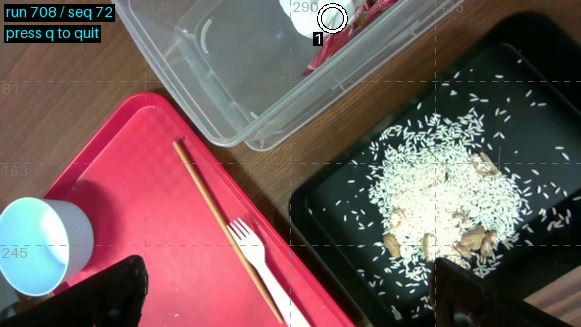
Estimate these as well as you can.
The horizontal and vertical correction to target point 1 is 4.0 cm to the right and 8.0 cm up.
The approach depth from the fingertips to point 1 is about 24.0 cm.
